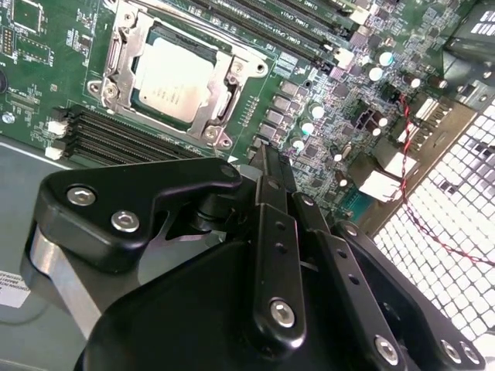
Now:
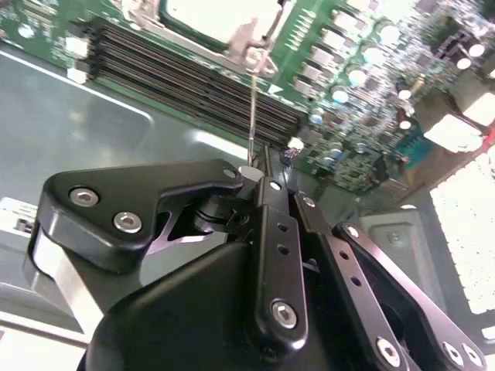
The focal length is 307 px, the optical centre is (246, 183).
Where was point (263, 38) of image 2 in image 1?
[218, 117]
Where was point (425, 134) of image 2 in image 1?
[360, 189]
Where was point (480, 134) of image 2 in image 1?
[400, 185]
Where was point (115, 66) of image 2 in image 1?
[90, 144]
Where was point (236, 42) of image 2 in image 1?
[196, 122]
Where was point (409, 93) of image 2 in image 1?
[341, 156]
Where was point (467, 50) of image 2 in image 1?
[377, 122]
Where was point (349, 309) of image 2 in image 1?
on the gripper
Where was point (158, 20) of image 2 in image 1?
[131, 106]
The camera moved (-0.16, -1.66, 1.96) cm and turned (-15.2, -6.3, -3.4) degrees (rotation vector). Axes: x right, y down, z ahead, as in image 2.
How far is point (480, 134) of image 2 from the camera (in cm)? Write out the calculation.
Same point in image 1: (400, 185)
Lens distortion: small
Without the rotation = (400, 185) rotated by (15.2, 6.3, 3.4) degrees = (453, 110)
Parallax in x = 453 - 480 = -27 px
Pixels from centre = 453 - 246 = 207 px
Depth = (focal length × move right - pixels from centre × move ahead) / parallax = (307 × (-0.16) - 207 × 1.96) / (-27) = (-49.12 - 405.72) / (-27) = -454.84 / (-27) = 16.8 cm
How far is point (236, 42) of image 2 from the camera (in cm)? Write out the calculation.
Same point in image 1: (196, 122)
Lens distortion: small
Without the rotation = (196, 122) rotated by (15.2, 6.3, 3.4) degrees = (234, 29)
Parallax in y = 29 - 42 = -13 px
Pixels from centre = 29 - 183 = -154 px
Depth = (focal length × move down - pixels from centre × move ahead) / parallax = (307 × (-1.66) - (-154) × 1.96) / (-13) = (-509.62 - (-301.84)) / (-13) = -207.78 / (-13) = 16.0 cm
